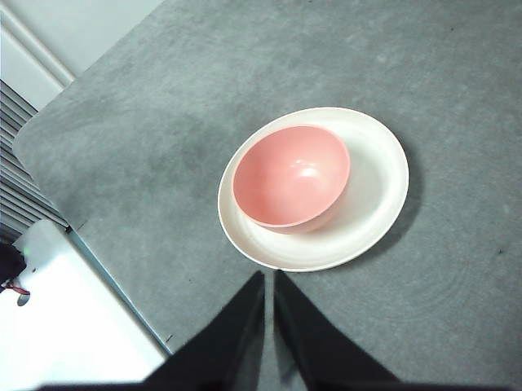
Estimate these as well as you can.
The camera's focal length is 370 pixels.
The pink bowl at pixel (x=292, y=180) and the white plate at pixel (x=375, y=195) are 9.1 cm apart.
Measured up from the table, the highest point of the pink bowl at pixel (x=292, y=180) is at 5.6 cm.
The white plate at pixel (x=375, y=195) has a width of 20.3 cm.
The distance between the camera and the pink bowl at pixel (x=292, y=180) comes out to 40.6 cm.
